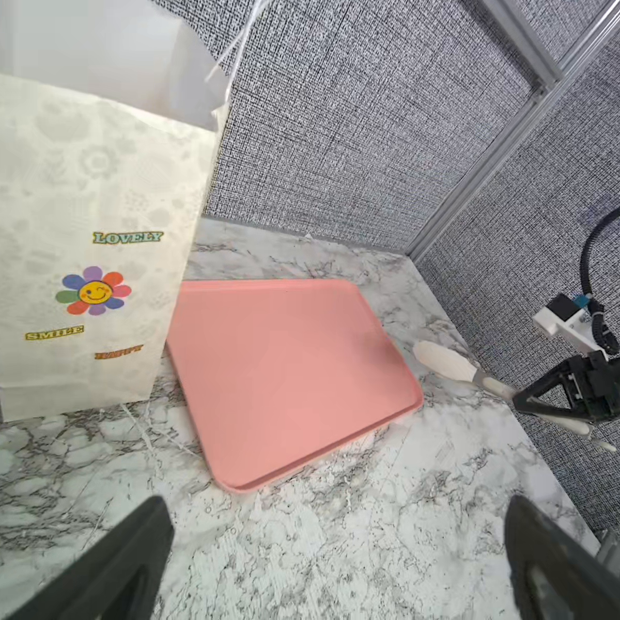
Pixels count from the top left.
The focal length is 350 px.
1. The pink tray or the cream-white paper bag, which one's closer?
the cream-white paper bag
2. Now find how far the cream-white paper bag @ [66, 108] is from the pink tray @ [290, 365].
37.0 centimeters
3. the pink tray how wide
26.6 centimeters
